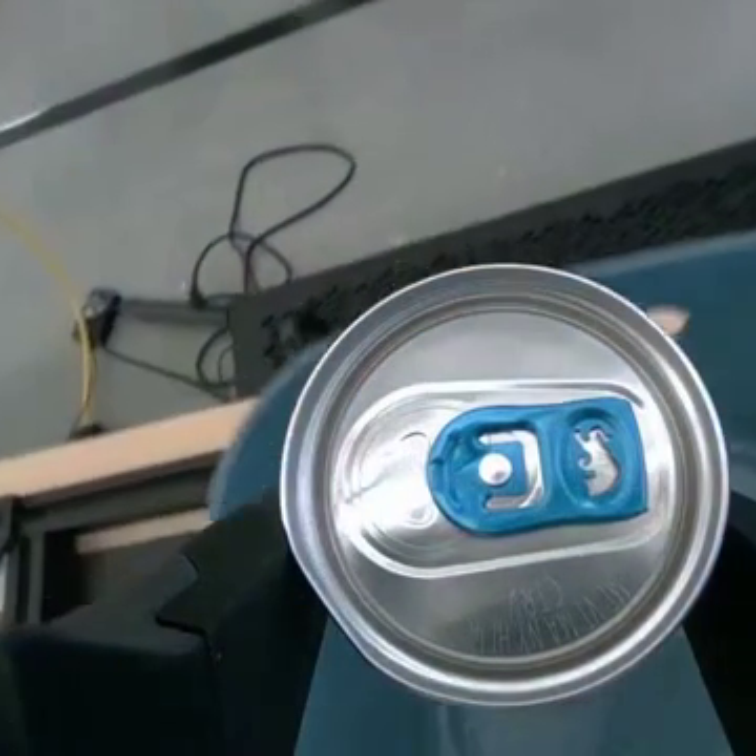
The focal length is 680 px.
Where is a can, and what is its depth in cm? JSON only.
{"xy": [505, 481], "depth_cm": 8.0}
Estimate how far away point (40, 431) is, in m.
1.443
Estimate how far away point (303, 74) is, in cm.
156.1
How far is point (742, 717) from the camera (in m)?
0.080
